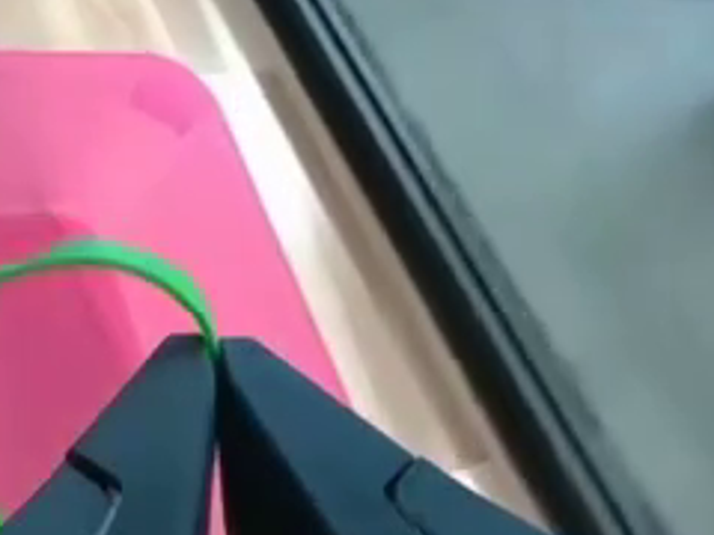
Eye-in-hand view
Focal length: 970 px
From where the picture was taken, the spot at (391, 233) is about 383 mm away.
The spot at (364, 72) sits 401 mm from the camera.
The distance between the lens and the spot at (575, 239) is 2020 mm.
From the viewpoint of this photo, the spot at (569, 138) is 2209 mm away.
Between the spot at (114, 524) and the spot at (528, 298), the one more in the foreground is the spot at (114, 524).
